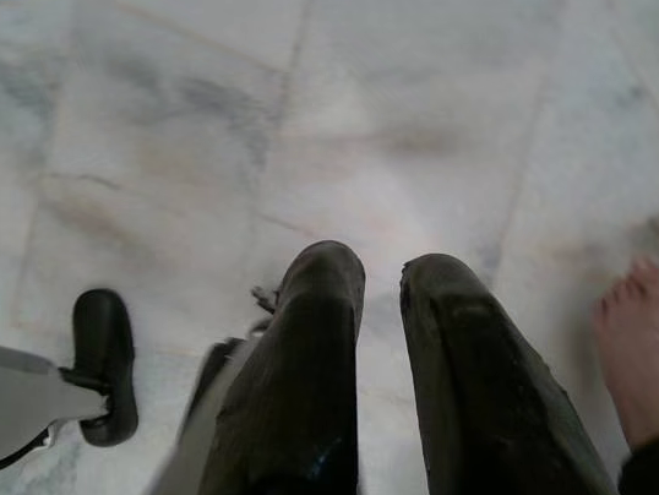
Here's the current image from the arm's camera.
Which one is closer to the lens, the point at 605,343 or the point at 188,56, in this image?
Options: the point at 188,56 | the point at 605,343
the point at 605,343
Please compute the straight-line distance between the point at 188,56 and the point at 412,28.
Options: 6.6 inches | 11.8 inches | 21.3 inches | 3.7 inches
11.8 inches
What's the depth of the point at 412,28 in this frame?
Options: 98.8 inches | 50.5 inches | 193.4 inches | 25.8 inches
25.8 inches
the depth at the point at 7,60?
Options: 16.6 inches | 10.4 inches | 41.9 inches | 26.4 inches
26.4 inches
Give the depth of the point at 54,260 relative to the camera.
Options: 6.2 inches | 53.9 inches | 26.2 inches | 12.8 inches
26.2 inches
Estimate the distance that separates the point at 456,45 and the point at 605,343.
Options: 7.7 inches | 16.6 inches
16.6 inches
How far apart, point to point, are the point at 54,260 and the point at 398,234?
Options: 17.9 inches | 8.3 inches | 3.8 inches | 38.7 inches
17.9 inches
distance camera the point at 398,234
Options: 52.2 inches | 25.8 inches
25.8 inches
